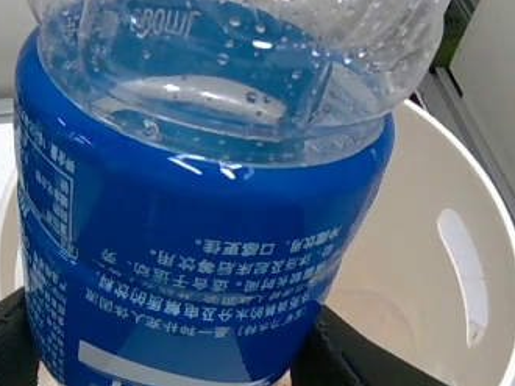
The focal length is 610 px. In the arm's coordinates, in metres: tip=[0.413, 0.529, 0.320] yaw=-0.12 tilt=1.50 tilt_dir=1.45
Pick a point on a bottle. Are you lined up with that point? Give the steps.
Bottle: at (239, 5)
Spot straight below the gripper: (166, 300)
Offset right in the picture ≈ 0.011 m
Offset up in the picture ≈ 0.023 m
Picture right, in the arm's axes = (cos(yaw), sin(yaw)) = (cos(-0.12), sin(-0.12)) = (0.993, -0.120)
Picture up, in the arm's axes = (-sin(yaw), cos(yaw)) = (0.120, 0.993)
Move = offset right × picture right + offset up × picture up = 0.011 × (0.993, -0.120) + 0.023 × (0.120, 0.993) = (0.014, 0.022) m
Goal = tip + move = (0.413, 0.529) + (0.014, 0.022) = (0.427, 0.551) m
Distance to move = √(0.014² + 0.022²) = 0.026 m
Lined up (within 0.02 m)? 0.026 ≥ 0.02, so no
